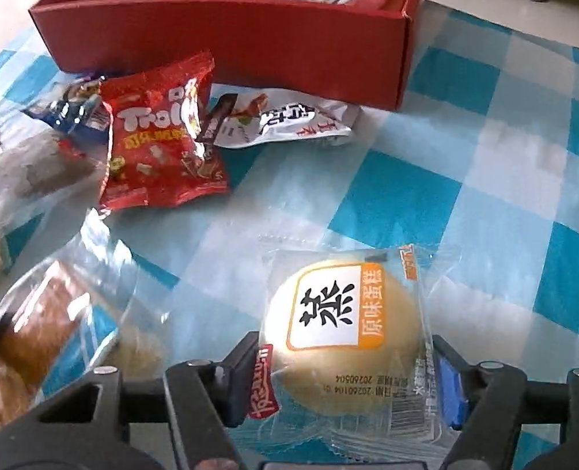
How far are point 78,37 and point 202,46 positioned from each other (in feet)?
0.361

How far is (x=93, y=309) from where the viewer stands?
158 millimetres

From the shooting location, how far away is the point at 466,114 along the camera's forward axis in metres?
0.239

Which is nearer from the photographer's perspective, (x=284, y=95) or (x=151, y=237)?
(x=151, y=237)

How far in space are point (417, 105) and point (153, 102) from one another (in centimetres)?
16.1

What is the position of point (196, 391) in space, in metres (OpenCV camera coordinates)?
(-0.020, 0.032, 0.083)

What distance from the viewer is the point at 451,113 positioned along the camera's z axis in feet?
0.791

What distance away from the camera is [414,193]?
21.8 centimetres

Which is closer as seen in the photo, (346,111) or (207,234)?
(207,234)

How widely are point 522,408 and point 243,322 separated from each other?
0.144m

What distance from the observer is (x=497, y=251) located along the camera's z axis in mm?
197

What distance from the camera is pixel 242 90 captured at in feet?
0.871

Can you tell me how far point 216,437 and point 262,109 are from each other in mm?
214

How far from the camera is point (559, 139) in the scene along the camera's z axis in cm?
22.4

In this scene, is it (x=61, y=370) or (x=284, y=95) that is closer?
(x=61, y=370)

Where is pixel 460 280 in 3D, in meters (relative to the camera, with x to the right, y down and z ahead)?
(0.081, 0.022, 0.194)

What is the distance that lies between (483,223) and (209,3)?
0.191m

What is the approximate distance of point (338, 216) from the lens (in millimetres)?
216

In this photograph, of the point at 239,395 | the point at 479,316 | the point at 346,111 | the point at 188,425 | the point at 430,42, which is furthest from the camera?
the point at 430,42

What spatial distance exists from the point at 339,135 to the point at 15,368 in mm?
191

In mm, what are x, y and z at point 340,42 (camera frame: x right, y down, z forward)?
(25, -103, 213)

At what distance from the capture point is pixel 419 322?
123 millimetres

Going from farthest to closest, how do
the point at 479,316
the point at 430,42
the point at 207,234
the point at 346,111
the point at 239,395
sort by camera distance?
the point at 430,42
the point at 346,111
the point at 207,234
the point at 479,316
the point at 239,395
